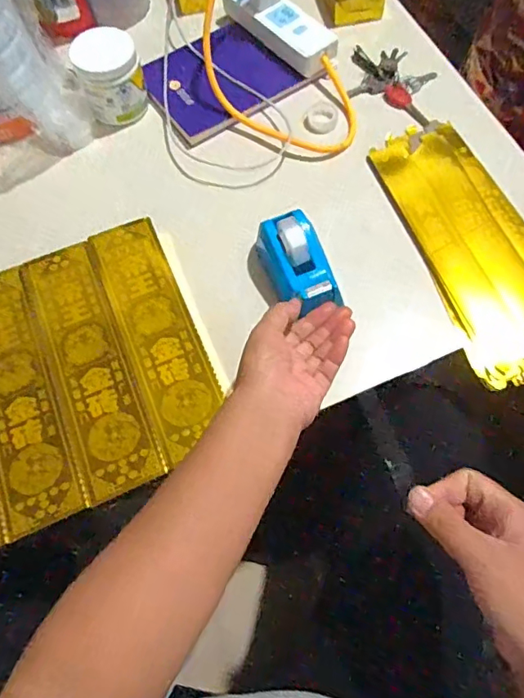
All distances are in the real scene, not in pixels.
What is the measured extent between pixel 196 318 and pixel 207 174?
0.19 meters

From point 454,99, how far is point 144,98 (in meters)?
0.38

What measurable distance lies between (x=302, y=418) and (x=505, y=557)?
0.503 feet

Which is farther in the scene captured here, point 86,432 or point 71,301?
point 71,301

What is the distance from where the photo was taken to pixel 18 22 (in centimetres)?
52.9

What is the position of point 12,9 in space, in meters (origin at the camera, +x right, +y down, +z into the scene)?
(-0.265, -0.361, 0.519)

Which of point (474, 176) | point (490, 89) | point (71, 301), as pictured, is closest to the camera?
point (71, 301)

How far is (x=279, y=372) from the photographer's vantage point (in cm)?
38.2

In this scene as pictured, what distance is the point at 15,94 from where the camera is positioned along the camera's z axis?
0.57 metres

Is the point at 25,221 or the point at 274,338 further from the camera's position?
the point at 25,221

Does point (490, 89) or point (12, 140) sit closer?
point (12, 140)

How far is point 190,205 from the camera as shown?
582 mm

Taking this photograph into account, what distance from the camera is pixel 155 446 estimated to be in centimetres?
43.9

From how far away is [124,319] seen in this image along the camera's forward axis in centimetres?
48.8

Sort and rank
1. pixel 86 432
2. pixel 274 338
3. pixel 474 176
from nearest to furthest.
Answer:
1. pixel 274 338
2. pixel 86 432
3. pixel 474 176

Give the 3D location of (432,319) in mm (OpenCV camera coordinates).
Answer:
(175, -31, 516)

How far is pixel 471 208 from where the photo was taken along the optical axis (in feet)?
1.78

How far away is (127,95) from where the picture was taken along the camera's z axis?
1.879 ft

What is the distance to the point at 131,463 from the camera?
17.22 inches

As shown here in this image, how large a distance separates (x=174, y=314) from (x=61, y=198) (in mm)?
239

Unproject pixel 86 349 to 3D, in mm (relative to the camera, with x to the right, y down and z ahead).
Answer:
(-164, 0, 477)

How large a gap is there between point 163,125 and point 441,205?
13.39 inches

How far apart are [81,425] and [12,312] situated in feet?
0.45
